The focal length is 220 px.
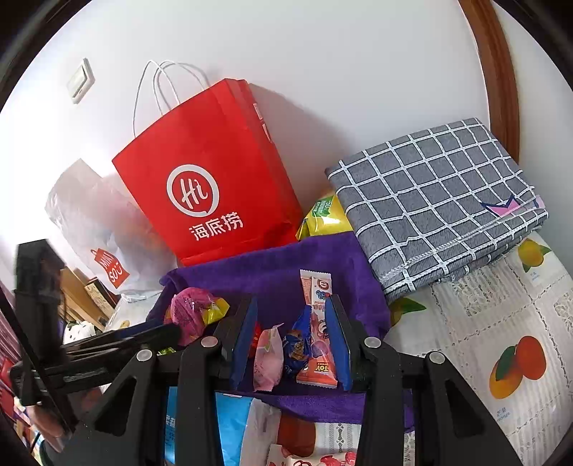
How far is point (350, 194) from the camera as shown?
0.959 feet

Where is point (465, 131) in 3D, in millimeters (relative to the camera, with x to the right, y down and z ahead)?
(307, -199, 259)

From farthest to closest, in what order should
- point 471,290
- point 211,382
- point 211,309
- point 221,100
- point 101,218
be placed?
point 101,218, point 211,309, point 221,100, point 471,290, point 211,382

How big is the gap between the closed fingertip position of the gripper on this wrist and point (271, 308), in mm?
154

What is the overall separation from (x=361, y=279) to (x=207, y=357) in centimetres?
18.9

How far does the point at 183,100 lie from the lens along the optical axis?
0.285 metres

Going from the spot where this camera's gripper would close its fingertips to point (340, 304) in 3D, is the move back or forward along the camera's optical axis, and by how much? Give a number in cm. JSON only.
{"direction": "back", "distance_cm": 2.1}

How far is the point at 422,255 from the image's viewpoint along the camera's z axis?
0.683 feet

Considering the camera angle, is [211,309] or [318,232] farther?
[318,232]

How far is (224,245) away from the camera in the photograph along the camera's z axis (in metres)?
0.341

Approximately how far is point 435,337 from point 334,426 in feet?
0.413

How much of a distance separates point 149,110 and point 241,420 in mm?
464

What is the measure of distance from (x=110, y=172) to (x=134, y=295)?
28.6cm

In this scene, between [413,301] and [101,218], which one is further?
[101,218]

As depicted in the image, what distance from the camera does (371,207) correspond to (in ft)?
0.880

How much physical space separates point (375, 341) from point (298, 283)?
21.4cm

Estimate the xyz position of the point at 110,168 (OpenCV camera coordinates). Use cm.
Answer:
(-40.2, -16.9, 34.8)

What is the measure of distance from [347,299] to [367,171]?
0.621 ft

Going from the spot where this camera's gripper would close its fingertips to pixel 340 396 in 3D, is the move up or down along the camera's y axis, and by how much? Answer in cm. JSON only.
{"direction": "down", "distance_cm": 7.9}

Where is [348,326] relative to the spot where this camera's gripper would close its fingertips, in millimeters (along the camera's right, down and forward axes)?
(24, -1, -39)

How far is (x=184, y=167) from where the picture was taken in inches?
10.17

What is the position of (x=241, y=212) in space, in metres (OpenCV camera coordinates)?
(-0.068, -0.044, 0.300)

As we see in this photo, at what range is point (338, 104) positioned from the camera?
297 mm

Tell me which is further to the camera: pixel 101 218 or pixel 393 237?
pixel 101 218

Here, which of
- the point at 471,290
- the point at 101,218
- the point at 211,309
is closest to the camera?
the point at 471,290

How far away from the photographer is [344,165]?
0.322 metres

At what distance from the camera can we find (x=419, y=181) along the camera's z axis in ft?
0.897
